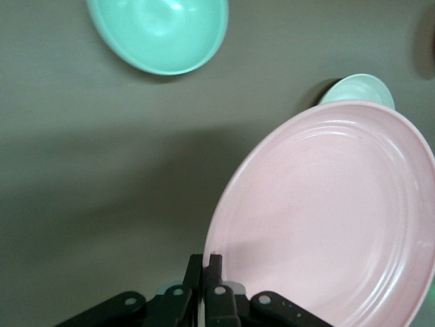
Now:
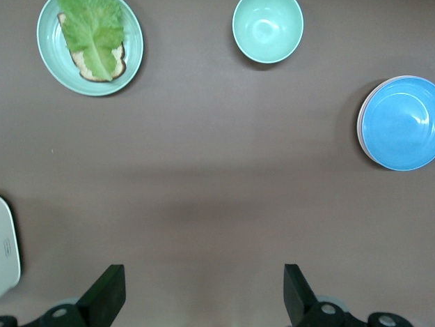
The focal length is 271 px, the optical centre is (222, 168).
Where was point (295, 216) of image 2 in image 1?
hidden
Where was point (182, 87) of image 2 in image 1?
[14, 129]
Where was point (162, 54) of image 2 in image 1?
out of view
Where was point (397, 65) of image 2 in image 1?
[342, 61]
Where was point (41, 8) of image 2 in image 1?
out of view
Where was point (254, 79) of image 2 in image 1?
[154, 98]
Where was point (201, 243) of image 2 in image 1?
out of view
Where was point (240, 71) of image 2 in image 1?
[127, 87]
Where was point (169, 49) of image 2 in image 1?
out of view
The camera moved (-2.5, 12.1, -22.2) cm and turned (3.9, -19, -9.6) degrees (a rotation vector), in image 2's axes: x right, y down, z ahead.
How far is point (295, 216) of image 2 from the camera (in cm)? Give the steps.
Same point in image 1: hidden, so can't triangulate
Depth by eye ≈ 63.6 cm
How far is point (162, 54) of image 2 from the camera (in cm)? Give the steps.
Same point in image 1: out of view, so can't triangulate
Depth by eye ≈ 54.9 cm
